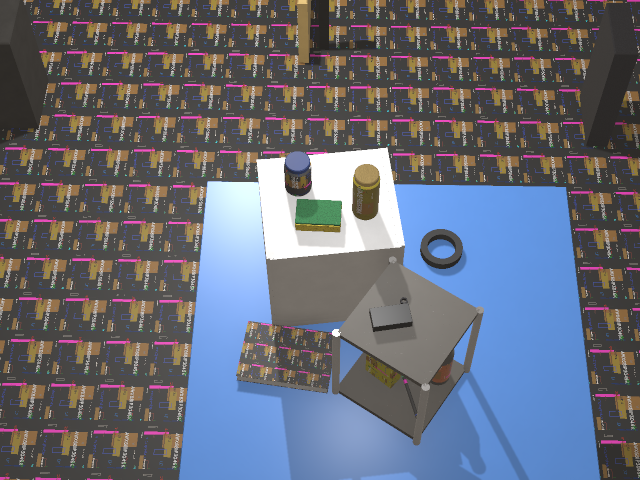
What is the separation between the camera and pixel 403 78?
14.031 ft

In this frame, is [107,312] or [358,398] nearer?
[358,398]

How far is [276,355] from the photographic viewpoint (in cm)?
282.4

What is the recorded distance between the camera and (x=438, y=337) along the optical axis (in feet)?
8.308

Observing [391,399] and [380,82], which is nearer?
[391,399]

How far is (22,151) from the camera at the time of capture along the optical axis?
4099 mm

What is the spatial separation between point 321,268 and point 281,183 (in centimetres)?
23.5

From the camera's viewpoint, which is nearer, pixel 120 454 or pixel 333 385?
pixel 333 385

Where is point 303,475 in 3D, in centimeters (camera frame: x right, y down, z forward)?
(-3.9, 56.2, 268.0)

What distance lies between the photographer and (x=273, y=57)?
4339 millimetres

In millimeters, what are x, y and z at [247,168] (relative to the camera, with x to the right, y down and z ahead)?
(-261, -258, 4050)

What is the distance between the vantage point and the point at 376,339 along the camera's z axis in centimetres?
253.1

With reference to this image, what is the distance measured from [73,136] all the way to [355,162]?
1.700m

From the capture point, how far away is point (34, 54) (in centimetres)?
407.8

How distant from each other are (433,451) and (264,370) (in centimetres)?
46.1

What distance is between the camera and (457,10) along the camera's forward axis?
4467 mm

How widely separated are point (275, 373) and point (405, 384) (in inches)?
12.75
